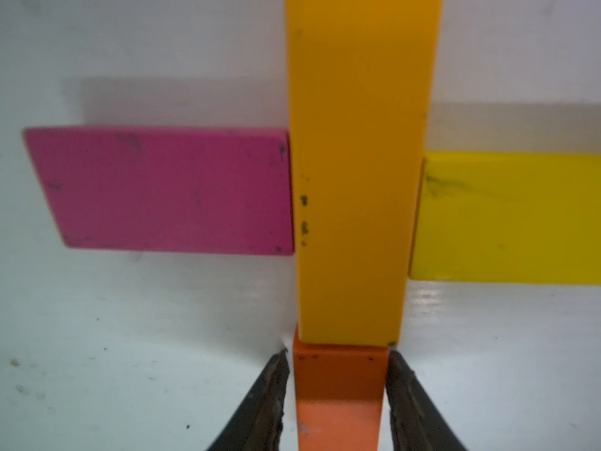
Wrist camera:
**How far left/right, up/down and in/out from the fingertips is the amber block at (x=358, y=175), in m?**
right: 0.005 m, up: 0.071 m and back: 0.007 m

**How far do I shift left or right to line up with the pink block at (x=166, y=190), in m?**
left: 0.040 m

**Before grasping the yellow block at (x=546, y=222), what lateral and vertical alignment move is needed, in m?**
right: 0.050 m and up: 0.061 m

**I want to know how far the pink block at (x=166, y=190) is from the camera. [m]**
0.059 m

**Estimate the vertical offset, in the gripper frame, from the end-effector axis to the pink block at (x=166, y=190). [m]**
up: 0.067 m

**How far is the orange block at (x=339, y=393) from my fingertips, in m?**
0.016 m

